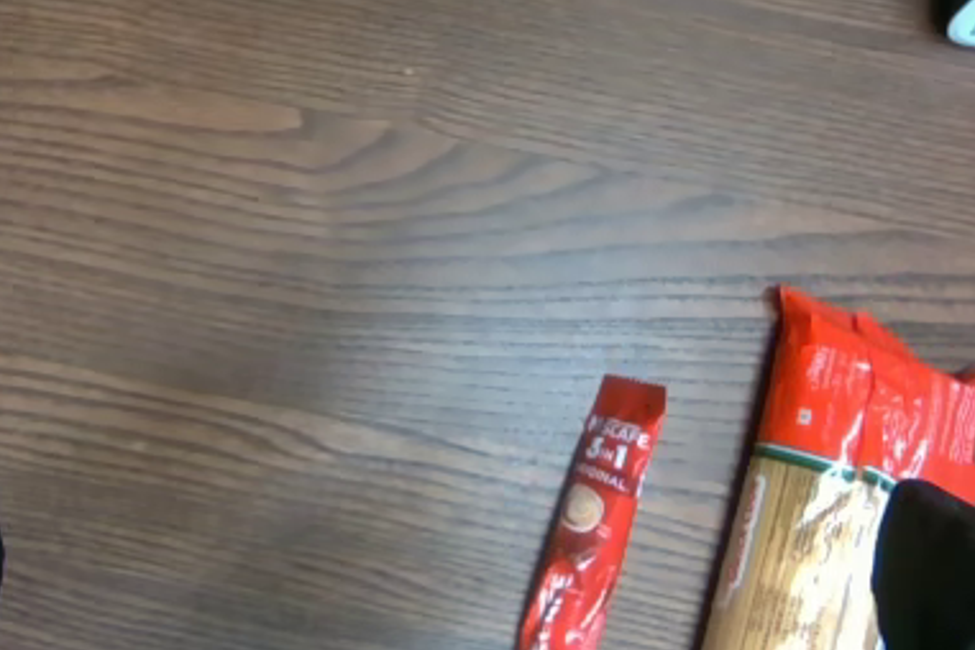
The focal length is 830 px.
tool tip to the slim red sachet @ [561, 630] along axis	13.9 cm
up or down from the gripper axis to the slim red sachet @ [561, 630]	down
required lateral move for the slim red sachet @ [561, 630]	right
